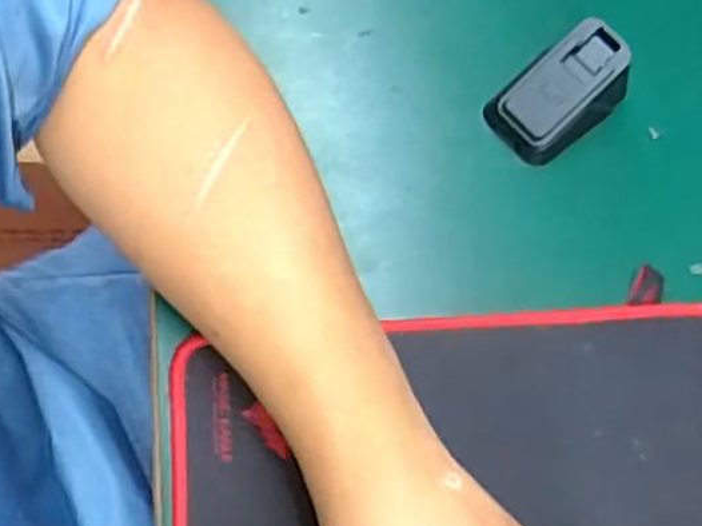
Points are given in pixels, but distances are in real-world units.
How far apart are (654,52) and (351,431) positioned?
0.26 m

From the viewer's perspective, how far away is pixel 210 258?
31.8 centimetres

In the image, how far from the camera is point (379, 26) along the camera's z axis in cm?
43.3

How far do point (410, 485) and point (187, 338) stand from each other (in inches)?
5.04

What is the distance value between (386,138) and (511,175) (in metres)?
0.06

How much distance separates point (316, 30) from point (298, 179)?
0.13 meters

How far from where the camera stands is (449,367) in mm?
380

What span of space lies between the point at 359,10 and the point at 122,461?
272 mm

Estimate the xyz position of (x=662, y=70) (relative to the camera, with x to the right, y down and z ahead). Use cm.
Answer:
(15.9, -9.8, 43.5)

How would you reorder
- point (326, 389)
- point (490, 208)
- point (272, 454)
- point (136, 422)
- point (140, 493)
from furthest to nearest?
point (136, 422) → point (140, 493) → point (490, 208) → point (272, 454) → point (326, 389)

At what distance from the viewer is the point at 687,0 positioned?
0.44 meters

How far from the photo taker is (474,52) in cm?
43.5

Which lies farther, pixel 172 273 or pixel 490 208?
pixel 490 208

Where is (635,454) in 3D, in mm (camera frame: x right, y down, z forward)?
(124, 83, 376)

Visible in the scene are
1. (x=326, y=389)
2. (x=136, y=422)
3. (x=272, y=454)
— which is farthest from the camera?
(x=136, y=422)

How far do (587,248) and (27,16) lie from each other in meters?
0.26

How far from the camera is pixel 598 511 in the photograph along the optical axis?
0.37 m

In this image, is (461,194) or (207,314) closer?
(207,314)

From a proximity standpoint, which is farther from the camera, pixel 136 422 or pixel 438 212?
pixel 136 422

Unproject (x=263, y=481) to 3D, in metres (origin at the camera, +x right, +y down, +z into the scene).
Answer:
(-0.037, 0.093, 0.367)

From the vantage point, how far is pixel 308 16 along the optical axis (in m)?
0.43

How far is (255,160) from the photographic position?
0.32m

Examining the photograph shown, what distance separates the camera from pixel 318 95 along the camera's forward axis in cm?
42.0
